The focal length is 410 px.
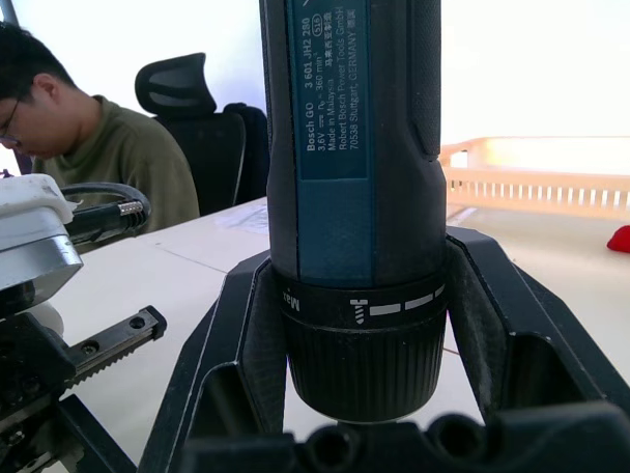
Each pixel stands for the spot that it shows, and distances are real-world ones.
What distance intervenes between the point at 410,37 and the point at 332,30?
0.53 inches

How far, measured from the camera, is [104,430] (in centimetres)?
12.8

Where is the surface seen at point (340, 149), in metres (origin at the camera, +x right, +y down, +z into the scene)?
(0.005, -0.015, 0.070)

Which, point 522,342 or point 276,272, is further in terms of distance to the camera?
point 276,272

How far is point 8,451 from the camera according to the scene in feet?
0.39

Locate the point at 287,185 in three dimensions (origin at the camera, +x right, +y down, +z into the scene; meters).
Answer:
(-0.005, -0.010, 0.077)

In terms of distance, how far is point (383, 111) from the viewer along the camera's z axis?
0.224 ft

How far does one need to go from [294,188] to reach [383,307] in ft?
0.09

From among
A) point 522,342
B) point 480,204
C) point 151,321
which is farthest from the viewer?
point 480,204

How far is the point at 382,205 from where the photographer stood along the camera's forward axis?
0.07 metres

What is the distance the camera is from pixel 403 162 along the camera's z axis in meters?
0.07

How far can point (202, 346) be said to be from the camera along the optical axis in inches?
2.58

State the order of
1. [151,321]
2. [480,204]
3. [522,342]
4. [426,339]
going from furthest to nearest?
[480,204] → [151,321] → [426,339] → [522,342]

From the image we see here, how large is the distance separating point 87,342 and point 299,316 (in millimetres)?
95

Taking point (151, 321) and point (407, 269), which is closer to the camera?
point (407, 269)

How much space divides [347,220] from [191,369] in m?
0.04

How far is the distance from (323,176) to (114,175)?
960 millimetres

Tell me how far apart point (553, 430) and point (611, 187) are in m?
0.49

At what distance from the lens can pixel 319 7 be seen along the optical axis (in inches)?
2.59

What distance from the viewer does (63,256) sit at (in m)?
0.09

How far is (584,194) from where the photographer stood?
1.462ft

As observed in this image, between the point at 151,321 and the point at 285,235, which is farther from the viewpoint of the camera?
the point at 151,321

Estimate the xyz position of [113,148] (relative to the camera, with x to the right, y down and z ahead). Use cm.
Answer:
(-45.3, -19.7, 90.2)
